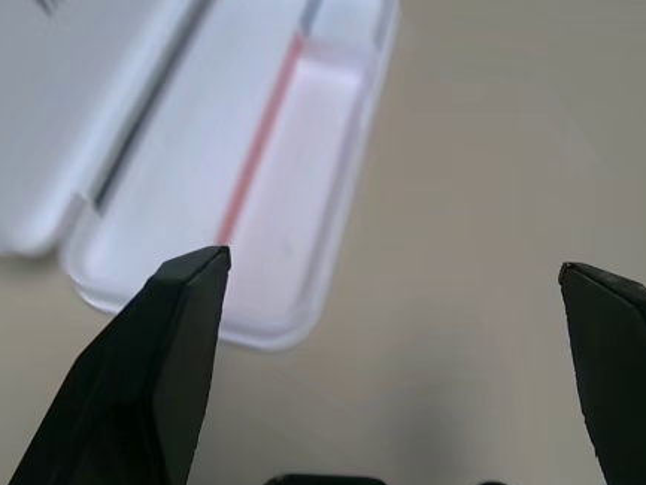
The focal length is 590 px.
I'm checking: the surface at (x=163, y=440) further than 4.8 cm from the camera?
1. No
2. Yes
2. Yes
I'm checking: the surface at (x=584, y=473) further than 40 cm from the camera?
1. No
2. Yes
1. No
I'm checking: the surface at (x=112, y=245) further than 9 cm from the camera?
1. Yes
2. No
1. Yes
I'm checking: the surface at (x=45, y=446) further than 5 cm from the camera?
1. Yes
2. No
1. Yes
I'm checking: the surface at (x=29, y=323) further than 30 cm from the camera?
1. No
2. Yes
1. No
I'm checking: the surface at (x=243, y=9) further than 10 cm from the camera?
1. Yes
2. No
1. Yes
